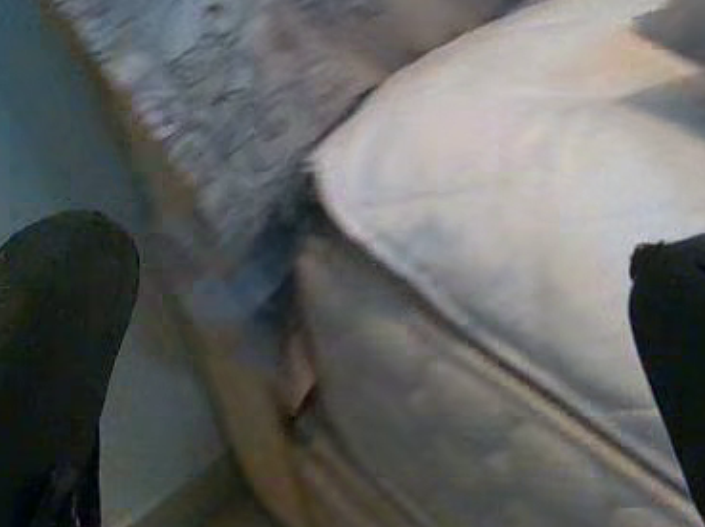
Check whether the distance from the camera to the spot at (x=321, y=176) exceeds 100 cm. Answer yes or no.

No

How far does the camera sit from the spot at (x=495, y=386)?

About 47.1 cm

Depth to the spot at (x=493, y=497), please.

About 52.5 cm

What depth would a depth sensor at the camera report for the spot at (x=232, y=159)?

About 52.3 cm

